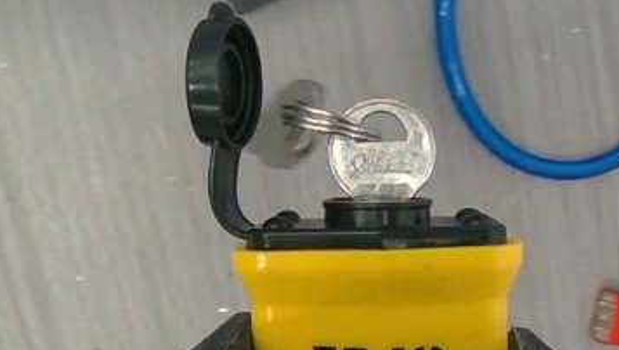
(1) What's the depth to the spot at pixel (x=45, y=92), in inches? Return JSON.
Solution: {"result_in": 16.2}
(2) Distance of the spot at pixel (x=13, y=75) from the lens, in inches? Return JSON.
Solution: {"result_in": 16.1}
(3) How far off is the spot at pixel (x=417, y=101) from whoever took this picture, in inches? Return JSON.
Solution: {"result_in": 17.2}
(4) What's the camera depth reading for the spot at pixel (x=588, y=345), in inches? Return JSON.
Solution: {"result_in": 18.0}
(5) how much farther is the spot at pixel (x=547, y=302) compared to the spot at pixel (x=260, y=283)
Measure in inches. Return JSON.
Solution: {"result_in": 12.9}
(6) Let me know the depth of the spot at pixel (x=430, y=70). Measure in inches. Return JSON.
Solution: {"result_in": 17.2}
